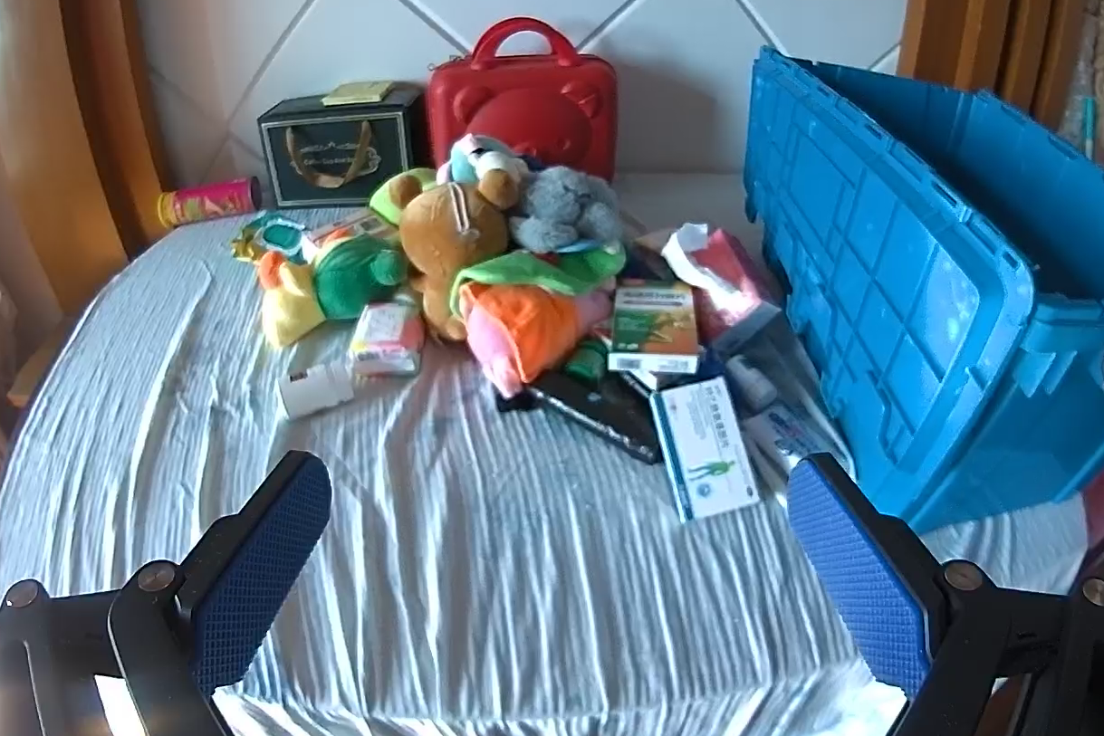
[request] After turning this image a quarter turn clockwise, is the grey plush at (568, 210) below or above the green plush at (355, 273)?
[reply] Below.
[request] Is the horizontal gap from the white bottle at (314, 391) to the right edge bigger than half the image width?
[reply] Yes.
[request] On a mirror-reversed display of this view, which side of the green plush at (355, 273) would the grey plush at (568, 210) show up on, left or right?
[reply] Left.
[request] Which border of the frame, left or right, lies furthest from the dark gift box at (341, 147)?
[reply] Right.
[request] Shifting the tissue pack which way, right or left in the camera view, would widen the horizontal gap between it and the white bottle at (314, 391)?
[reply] Right.
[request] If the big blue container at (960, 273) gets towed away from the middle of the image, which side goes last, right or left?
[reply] Left.
